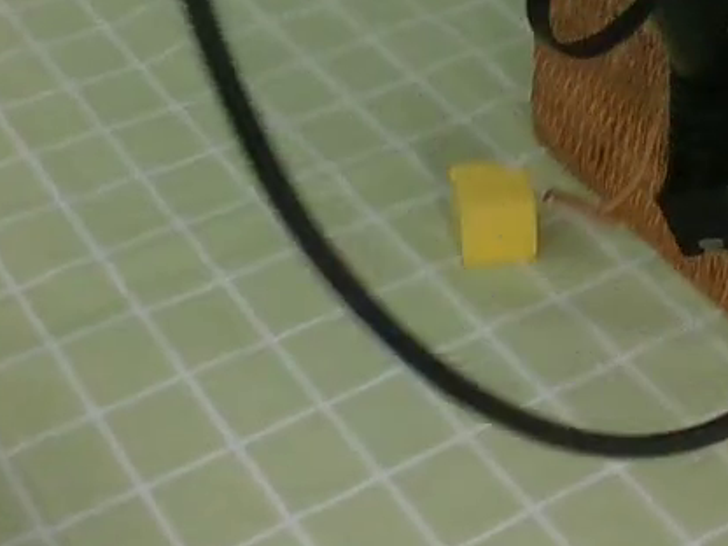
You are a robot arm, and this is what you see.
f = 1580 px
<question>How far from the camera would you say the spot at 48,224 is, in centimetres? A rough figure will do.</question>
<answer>79 centimetres</answer>
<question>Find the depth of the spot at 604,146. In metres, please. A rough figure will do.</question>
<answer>0.73 metres</answer>
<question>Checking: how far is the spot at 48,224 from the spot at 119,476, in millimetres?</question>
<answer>178 millimetres</answer>
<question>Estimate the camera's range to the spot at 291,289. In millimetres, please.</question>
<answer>734 millimetres</answer>
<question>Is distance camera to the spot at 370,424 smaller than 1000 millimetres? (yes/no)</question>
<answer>Yes</answer>
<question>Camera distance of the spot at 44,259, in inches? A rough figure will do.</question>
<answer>30 inches</answer>
